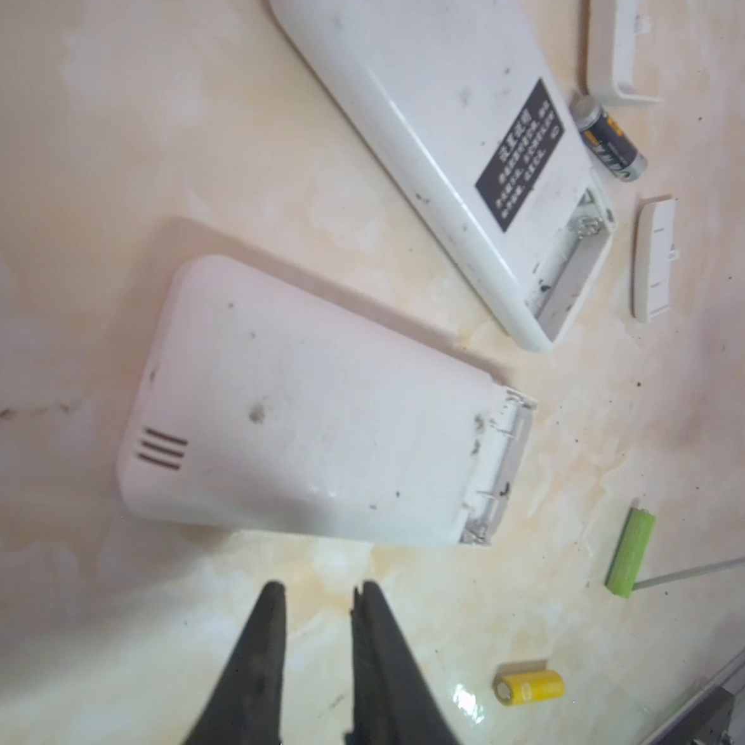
Is the black battery at (607,140) lost if only the right half of the frame is kept? -> no
To tow the black battery at (607,140) further from the centre of the photo, which side of it should the rope be tied to, right or left? -> right
